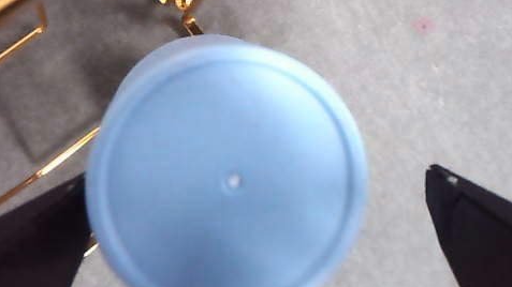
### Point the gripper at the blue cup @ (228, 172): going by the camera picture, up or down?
up

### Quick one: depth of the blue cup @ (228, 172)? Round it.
about 10 cm

